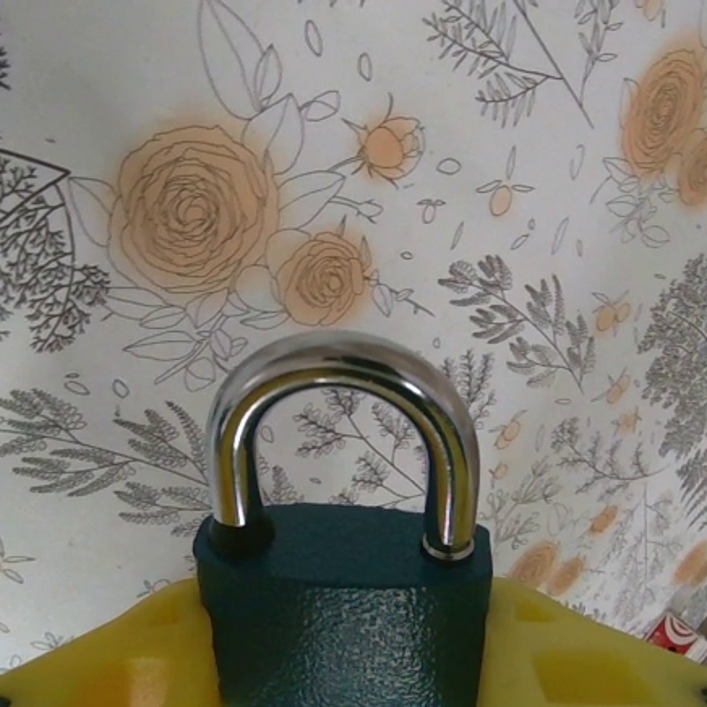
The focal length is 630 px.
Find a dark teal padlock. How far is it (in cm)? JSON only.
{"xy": [349, 608], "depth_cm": 7.7}
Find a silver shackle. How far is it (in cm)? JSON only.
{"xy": [375, 365], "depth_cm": 7.0}
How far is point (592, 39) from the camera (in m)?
0.19
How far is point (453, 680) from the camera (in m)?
0.07
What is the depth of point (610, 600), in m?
0.41
